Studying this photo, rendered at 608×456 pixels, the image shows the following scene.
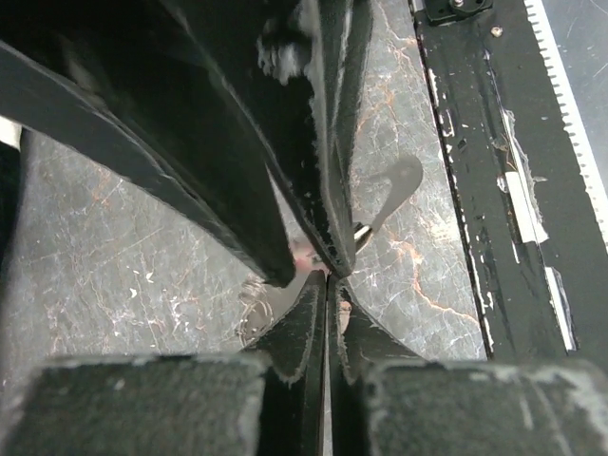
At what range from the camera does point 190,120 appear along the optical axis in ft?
0.286

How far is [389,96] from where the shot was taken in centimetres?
43.5

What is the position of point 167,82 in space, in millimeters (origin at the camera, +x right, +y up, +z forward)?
(-26, 28, 80)

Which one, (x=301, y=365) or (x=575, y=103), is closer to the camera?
(x=301, y=365)

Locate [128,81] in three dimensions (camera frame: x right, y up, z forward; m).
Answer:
(-0.030, 0.025, 0.072)

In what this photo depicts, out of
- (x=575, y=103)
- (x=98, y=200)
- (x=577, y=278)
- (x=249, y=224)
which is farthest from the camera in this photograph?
(x=98, y=200)

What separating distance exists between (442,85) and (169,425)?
450mm

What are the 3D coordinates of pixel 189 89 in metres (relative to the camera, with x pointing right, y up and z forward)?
(-0.024, 0.029, 0.087)

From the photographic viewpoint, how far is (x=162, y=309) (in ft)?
1.462

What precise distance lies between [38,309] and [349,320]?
1.664ft

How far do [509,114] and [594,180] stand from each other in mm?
100

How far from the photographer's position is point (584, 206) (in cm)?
35.0

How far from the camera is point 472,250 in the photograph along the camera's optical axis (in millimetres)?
370

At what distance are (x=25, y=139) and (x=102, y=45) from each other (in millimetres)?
609

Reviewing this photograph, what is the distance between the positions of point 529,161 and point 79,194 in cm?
50.7

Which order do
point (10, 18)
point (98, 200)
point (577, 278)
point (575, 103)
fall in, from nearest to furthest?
point (10, 18), point (577, 278), point (575, 103), point (98, 200)

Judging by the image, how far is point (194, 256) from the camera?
17.77 inches

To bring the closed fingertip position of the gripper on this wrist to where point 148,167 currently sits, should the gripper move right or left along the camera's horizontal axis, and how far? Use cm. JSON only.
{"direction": "left", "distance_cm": 3.9}

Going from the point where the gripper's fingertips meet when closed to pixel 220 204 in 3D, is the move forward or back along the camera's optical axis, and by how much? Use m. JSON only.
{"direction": "back", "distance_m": 0.054}

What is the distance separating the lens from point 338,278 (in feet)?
0.429

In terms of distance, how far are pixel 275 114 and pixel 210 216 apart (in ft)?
0.109

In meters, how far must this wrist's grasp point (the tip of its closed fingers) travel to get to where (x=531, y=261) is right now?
0.282

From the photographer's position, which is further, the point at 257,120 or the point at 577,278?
the point at 577,278

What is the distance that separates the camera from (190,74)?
0.285 feet

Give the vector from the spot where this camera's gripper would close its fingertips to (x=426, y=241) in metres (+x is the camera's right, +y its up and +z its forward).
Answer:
(0.108, 0.006, 0.236)

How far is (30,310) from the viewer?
49.2 cm

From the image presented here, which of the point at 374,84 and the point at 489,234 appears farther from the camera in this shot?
the point at 374,84
